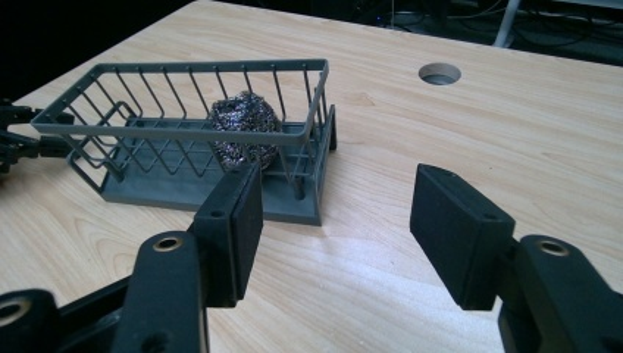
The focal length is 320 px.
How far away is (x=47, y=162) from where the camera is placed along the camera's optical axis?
385 millimetres

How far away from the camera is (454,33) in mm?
1658

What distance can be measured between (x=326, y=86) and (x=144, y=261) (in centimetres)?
37.3

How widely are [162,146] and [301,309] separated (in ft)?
0.703

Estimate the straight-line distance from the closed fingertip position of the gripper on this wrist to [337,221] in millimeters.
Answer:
167

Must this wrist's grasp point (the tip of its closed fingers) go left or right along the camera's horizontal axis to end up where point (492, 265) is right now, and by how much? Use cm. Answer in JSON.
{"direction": "right", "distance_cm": 3.3}

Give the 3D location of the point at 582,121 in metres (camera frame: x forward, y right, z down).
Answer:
(0.312, 0.268, -0.054)

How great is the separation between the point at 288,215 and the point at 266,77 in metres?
0.242

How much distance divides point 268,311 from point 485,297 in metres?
0.188

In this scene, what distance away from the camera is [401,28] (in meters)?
1.725

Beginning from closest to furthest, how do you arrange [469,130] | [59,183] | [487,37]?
[469,130], [59,183], [487,37]

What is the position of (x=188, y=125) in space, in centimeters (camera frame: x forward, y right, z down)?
(33.0, -12.6, -5.2)

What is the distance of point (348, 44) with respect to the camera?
1.530 ft

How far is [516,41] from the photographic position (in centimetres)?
152.9

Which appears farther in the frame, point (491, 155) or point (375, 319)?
point (491, 155)

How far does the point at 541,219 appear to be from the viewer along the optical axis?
25.2cm

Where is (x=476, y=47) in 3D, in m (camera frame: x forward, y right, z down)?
(0.418, 0.219, -0.169)

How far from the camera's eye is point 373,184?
0.970 feet

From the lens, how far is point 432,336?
210 mm

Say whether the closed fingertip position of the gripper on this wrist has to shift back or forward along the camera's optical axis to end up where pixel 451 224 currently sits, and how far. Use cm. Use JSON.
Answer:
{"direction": "back", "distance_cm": 3.2}

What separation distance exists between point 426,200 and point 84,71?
0.630 m

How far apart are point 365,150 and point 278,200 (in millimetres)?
106

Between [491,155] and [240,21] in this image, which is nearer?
[491,155]

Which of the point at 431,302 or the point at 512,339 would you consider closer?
the point at 512,339

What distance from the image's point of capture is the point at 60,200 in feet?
1.110

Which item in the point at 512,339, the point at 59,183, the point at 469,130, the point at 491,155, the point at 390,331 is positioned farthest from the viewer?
the point at 59,183

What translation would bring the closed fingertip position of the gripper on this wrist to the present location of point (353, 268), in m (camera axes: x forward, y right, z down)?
(0.134, 0.024, 0.065)
